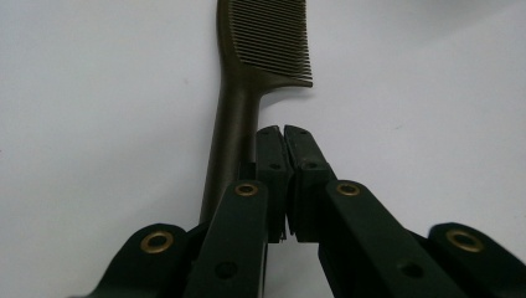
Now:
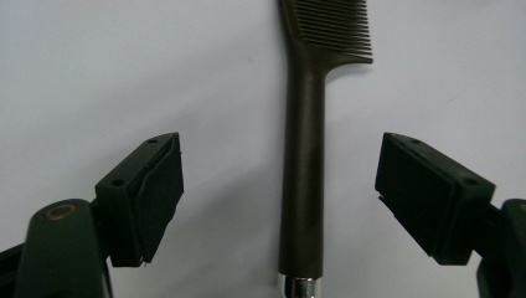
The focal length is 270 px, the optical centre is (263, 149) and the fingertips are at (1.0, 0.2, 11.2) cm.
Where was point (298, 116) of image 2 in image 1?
[225, 132]
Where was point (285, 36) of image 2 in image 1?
[221, 57]
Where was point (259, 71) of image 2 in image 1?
[193, 91]
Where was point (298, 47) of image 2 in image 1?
[231, 66]
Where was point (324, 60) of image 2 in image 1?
[259, 79]
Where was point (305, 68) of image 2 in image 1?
[238, 85]
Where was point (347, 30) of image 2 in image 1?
[287, 55]
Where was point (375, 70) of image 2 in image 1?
[317, 96]
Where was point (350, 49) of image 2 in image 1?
[288, 72]
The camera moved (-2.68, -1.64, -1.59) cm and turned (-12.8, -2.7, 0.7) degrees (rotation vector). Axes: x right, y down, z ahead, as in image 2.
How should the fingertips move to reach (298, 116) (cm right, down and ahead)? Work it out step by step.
In image 1: (225, 132)
Lens distortion: small
With the camera's turn undone = (225, 132) rotated by (12.8, 2.7, -0.7) degrees = (236, 70)
Disparity in x = 236 − 298 = -62 px
Pixels from centre = 236 − 263 = -27 px
Depth = (focal length × move right − pixels from centre × move ahead) ÷ disparity = (270 × (-2.68) − (-27) × (-1.59)) ÷ (-62) = (-723.6 − 42.93) ÷ (-62) = -766.53 ÷ (-62) = 12.4 cm
Right of the camera = (x − centre x) × depth ÷ focal length = (298 − 263) × 12.4 ÷ 270 = 1.6 cm
Down from the camera = (y − centre y) × depth ÷ focal length = (116 − 149) × 12.4 ÷ 270 = -1.5 cm
Offset = (right, down, depth) − fingertips = (1.6, -1.5, 12.4) − (1.0, 0.2, 11.2) = (0.6, -1.7, 1.2) cm
Between the fingers? no
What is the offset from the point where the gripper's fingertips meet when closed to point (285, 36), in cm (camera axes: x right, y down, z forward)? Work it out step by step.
In image 1: (221, 57)
Lens distortion: small
With the camera's turn undone = (221, 57) rotated by (12.8, 2.7, -0.7) degrees = (228, -16)
Disparity in x = 228 − 285 = -57 px
Pixels from centre = 228 − 263 = -35 px
Depth = (focal length × move right − pixels from centre × move ahead) ÷ disparity = (270 × (-2.68) − (-35) × (-1.59)) ÷ (-57) = (-723.6 − 55.65) ÷ (-57) = -779.25 ÷ (-57) = 13.7 cm
Right of the camera = (x − centre x) × depth ÷ focal length = (285 − 263) × 13.7 ÷ 270 = 1.1 cm
Down from the camera = (y − centre y) × depth ÷ focal length = (36 − 149) × 13.7 ÷ 270 = -5.7 cm
Offset = (right, down, depth) − fingertips = (1.1, -5.7, 13.7) − (1.0, 0.2, 11.2) = (0.1, -5.9, 2.5) cm
Between the fingers? no
